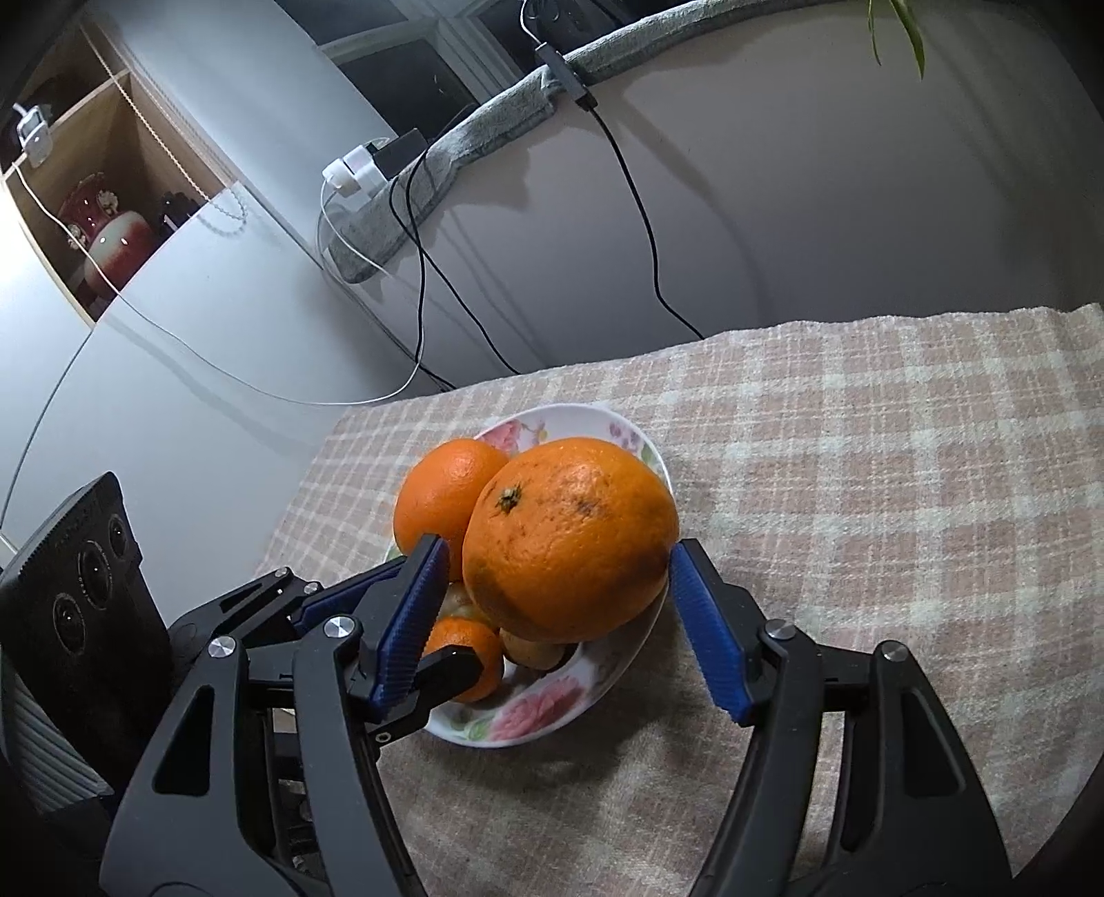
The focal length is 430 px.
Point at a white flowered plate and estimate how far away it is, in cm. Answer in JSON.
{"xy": [530, 705], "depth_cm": 14.3}
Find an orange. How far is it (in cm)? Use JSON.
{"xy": [573, 530], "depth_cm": 11.3}
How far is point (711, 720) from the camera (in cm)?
12.4
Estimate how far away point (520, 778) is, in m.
0.141
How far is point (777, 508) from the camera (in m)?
0.163
